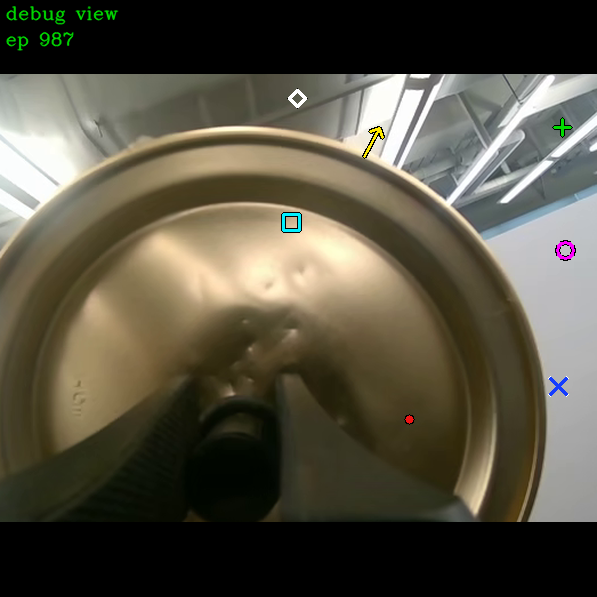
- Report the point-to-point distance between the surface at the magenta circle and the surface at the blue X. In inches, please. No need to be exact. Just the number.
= 7
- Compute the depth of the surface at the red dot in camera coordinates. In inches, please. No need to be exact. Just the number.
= 6
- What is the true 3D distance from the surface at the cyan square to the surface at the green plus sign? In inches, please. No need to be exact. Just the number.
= 240
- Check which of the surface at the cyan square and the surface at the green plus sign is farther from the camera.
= surface at the green plus sign
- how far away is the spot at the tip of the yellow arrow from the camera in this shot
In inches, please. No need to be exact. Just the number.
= 123
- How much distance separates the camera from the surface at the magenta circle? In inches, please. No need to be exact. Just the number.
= 23
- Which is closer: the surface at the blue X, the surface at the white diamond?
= surface at the blue X
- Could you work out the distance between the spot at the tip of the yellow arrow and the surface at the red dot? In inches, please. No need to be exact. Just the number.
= 129
